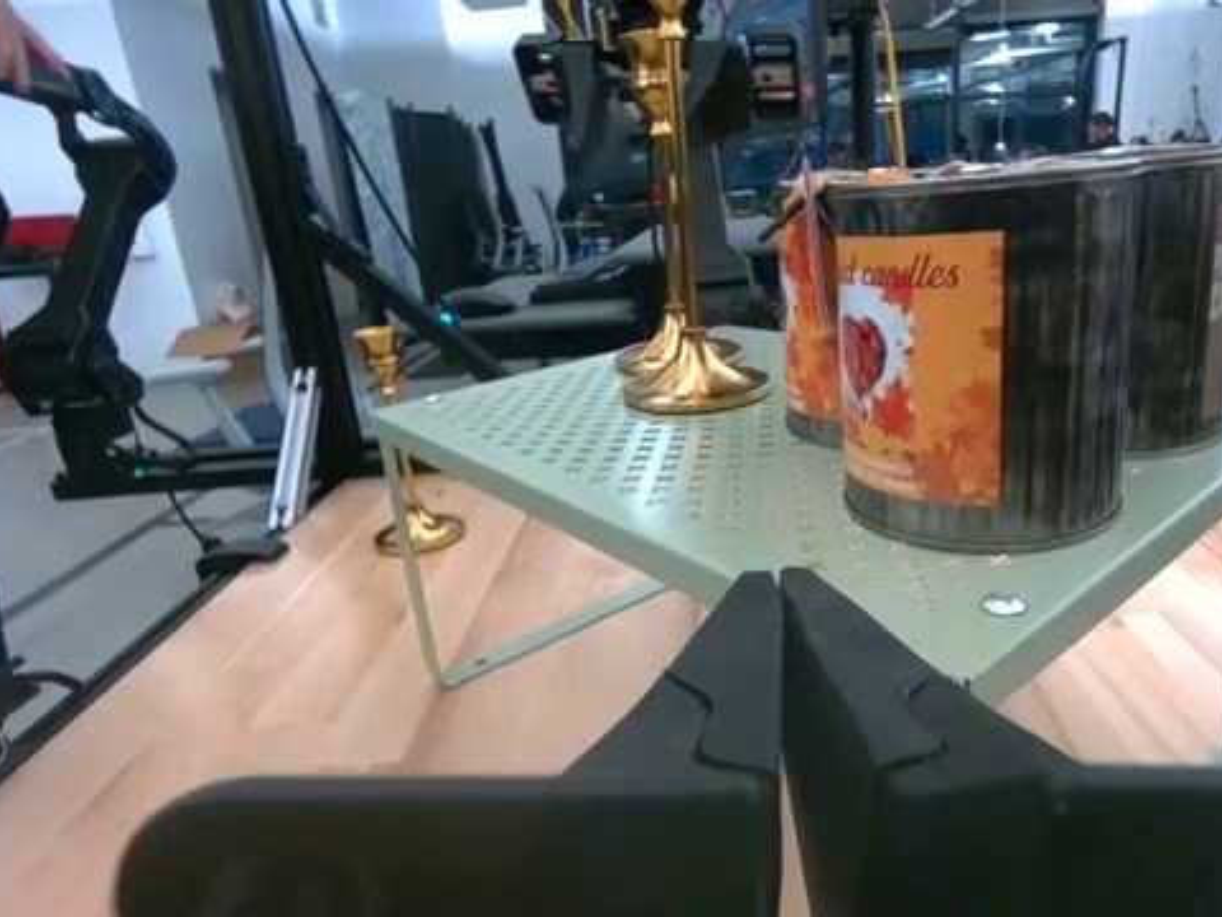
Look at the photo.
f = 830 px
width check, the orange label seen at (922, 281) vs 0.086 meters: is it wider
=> no
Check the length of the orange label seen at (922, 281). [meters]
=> 0.057
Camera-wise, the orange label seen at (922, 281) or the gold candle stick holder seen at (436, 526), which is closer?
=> orange label
